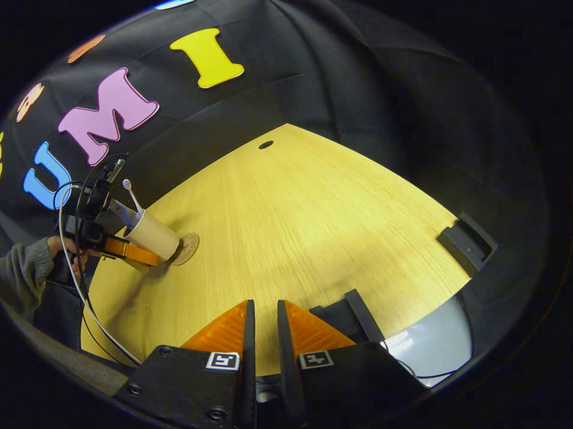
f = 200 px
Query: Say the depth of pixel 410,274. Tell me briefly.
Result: Seen from the camera, pixel 410,274 lies at a depth of 153 mm.
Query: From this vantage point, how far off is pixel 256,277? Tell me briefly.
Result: Pixel 256,277 sits 235 mm from the camera.
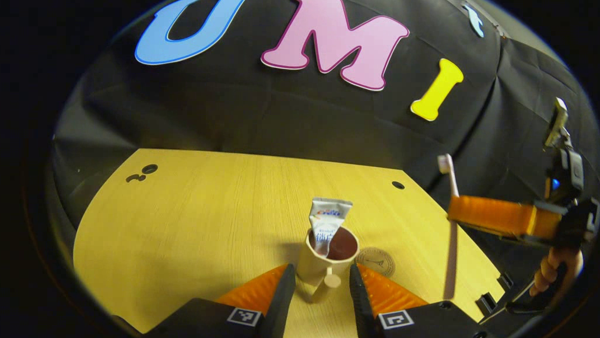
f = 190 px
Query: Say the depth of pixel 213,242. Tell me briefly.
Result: Seen from the camera, pixel 213,242 lies at a depth of 283 mm.
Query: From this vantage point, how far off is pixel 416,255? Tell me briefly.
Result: Pixel 416,255 sits 316 mm from the camera.
